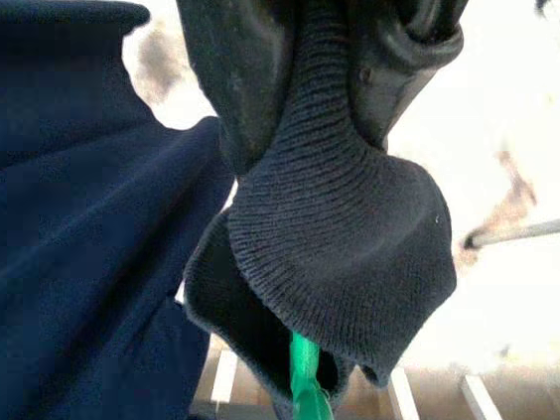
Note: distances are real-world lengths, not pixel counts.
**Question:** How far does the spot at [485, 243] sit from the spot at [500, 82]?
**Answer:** Close to 33.0 cm.

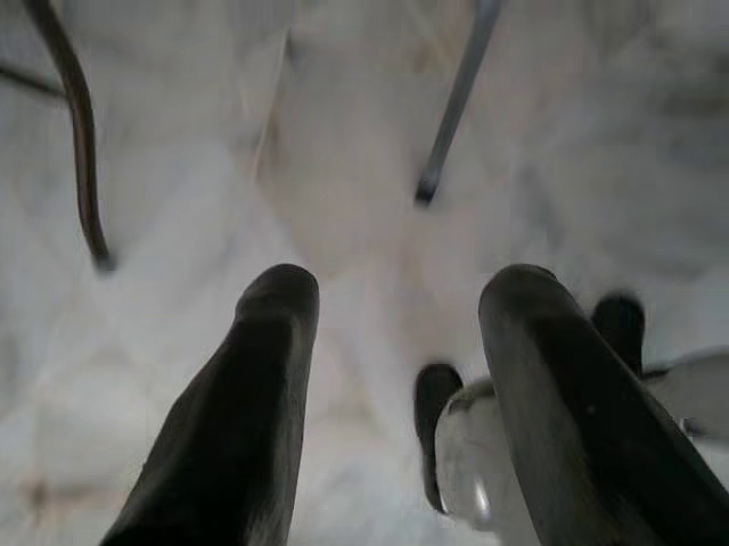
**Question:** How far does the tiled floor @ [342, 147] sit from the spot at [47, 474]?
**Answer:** Close to 61.7 cm.

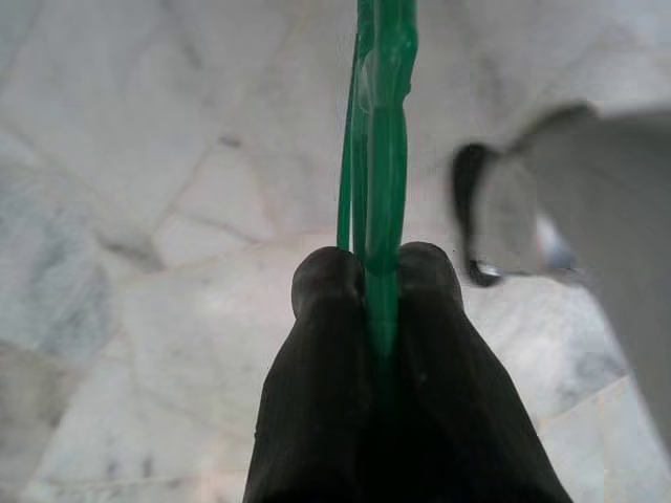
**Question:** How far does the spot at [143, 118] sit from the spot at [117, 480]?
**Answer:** Close to 67.8 cm.

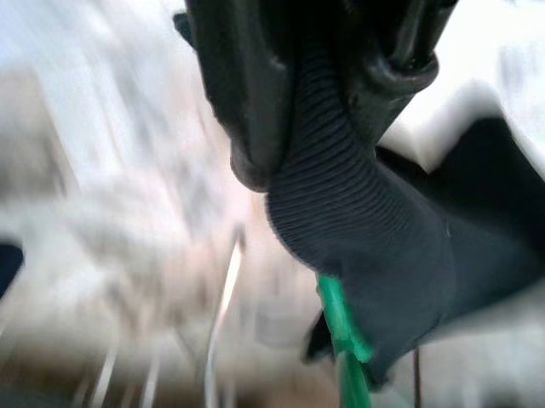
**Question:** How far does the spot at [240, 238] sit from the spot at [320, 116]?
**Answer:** Close to 98.9 cm.

